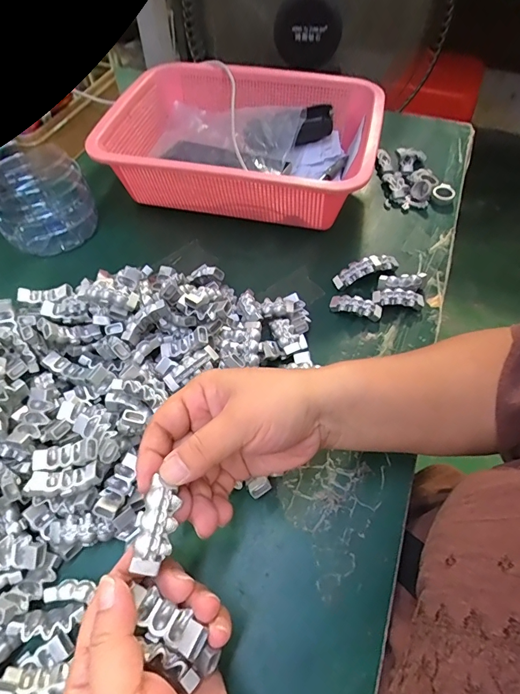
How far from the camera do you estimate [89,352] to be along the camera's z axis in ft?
1.198

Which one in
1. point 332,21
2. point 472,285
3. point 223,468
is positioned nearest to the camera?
point 223,468

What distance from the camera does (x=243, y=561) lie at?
28.0 cm

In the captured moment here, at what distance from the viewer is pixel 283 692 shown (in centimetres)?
23.9

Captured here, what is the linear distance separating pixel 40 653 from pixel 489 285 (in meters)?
1.483

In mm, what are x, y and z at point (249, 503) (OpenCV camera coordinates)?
(-8, 116, 298)

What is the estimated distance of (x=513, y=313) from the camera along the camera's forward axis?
1324 mm

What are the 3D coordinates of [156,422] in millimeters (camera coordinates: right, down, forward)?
(-62, 45, 240)

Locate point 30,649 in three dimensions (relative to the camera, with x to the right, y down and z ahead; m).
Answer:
(-0.141, 0.185, 0.248)

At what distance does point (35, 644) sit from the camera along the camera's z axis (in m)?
0.251

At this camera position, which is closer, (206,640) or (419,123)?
(206,640)

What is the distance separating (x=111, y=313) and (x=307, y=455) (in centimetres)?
20.9

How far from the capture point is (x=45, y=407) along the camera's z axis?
0.311 meters

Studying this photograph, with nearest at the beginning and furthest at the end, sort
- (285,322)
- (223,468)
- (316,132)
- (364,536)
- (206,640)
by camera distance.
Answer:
(206,640) → (223,468) → (364,536) → (285,322) → (316,132)

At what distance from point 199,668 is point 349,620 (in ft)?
0.334

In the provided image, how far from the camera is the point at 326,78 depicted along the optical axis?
0.498m

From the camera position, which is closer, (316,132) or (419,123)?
(316,132)

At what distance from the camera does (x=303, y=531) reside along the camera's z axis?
289 millimetres

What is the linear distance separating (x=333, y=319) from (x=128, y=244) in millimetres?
250

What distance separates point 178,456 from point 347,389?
0.358 feet

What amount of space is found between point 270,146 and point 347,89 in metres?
0.128

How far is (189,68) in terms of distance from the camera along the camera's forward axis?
51.5 cm

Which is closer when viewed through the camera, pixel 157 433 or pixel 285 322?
pixel 157 433
